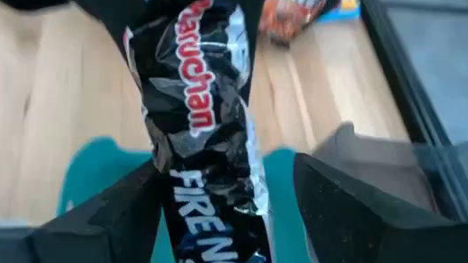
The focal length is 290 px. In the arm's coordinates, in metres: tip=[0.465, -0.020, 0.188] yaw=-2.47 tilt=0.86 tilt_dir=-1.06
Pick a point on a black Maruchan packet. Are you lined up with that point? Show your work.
Black Maruchan packet: at (202, 116)
Going straight down, the gripper lands at: (225, 174)
Error right in the picture ≈ -0.014 m
Error up in the picture ≈ 0.008 m
Picture right, in the arm's axes = (cos(yaw), sin(yaw)) = (cos(-2.47), sin(-2.47)) = (-0.783, -0.622)
Picture up, in the arm's axes = (-sin(yaw), cos(yaw)) = (0.622, -0.783)
Move = error right × picture right + error up × picture up = -0.014 × (-0.783, -0.622) + 0.008 × (0.622, -0.783) = (0.016, 0.002) m
Target = tip + move = (0.465, -0.020) + (0.016, 0.002) = (0.481, -0.018) m
Distance to move = √(0.016² + 0.002²) = 0.016 m
Lined up (within 0.02 m)? 0.016 < 0.02, so yes
